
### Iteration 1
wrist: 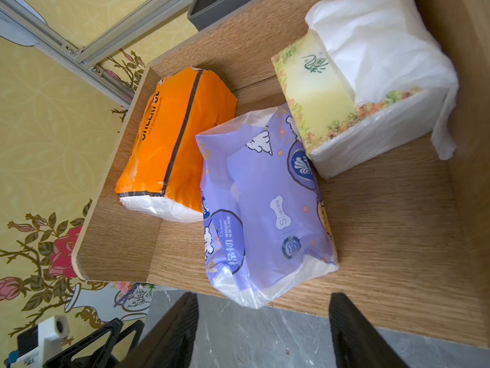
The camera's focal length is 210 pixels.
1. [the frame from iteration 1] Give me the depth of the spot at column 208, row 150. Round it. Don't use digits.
nineteen centimetres

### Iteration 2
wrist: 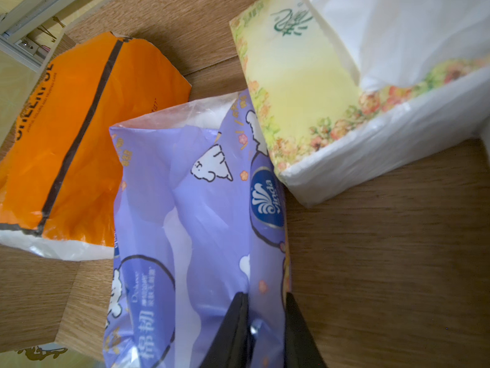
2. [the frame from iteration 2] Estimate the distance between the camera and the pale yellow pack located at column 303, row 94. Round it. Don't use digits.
nine centimetres
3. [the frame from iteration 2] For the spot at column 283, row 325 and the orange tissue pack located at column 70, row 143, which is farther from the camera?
the orange tissue pack located at column 70, row 143
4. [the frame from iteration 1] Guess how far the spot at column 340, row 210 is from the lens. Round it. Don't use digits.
seventeen centimetres
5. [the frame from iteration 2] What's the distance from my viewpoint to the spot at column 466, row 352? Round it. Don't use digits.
eight centimetres
